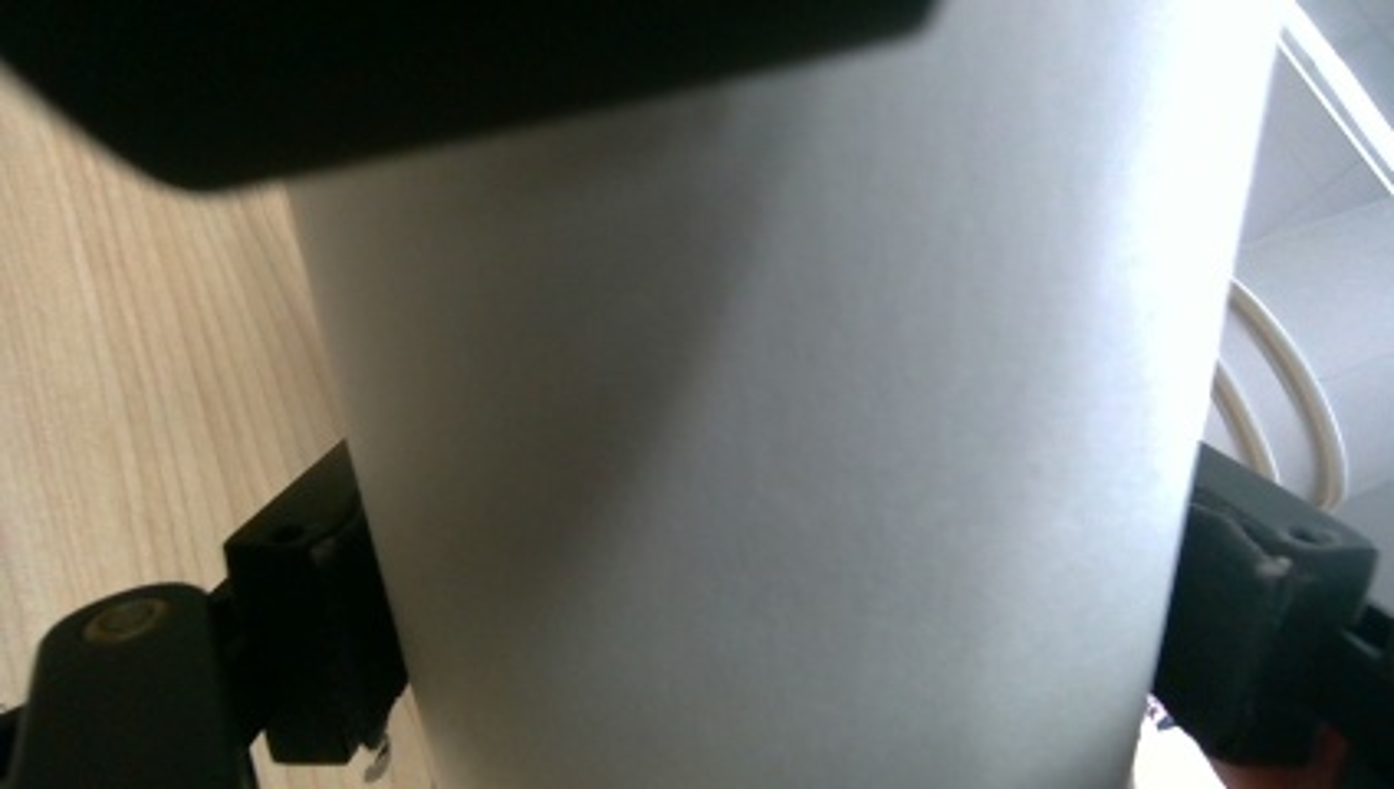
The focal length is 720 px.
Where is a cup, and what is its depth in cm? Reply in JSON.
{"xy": [790, 429], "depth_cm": 4.6}
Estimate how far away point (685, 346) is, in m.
0.044
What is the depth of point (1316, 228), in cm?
21.1
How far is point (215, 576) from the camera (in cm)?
16.8
